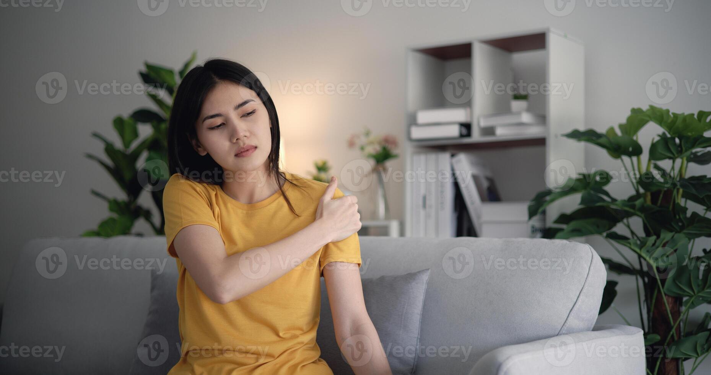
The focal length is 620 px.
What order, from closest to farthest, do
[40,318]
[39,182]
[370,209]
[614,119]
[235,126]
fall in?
1. [235,126]
2. [40,318]
3. [614,119]
4. [370,209]
5. [39,182]

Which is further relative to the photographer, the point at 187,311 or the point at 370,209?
the point at 370,209

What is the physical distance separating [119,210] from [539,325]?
9.05ft

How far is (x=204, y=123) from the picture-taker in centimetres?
134

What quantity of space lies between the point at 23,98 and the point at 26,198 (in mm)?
723

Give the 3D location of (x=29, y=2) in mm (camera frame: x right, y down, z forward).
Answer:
(-2385, -1355, 4559)

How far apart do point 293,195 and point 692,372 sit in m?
1.65

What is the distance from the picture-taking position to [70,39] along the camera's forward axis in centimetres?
441

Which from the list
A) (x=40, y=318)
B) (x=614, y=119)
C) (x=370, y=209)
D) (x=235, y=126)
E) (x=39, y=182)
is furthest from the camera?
(x=39, y=182)

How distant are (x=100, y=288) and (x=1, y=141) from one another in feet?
9.87

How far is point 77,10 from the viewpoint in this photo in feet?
14.4

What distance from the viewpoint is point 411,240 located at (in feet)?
5.85

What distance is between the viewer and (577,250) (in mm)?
1511

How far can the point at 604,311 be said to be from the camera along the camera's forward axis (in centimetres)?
213

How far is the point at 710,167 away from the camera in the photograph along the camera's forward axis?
239 centimetres

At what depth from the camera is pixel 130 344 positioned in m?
1.98

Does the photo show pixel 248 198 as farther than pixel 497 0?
No

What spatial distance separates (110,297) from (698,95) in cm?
233

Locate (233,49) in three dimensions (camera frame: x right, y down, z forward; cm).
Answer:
(-74, -83, 377)

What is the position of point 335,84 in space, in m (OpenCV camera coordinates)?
(-0.11, -0.57, 3.44)

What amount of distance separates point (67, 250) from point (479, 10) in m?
2.09

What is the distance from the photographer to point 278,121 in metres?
1.41

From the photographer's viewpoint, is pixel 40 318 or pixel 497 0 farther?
pixel 497 0
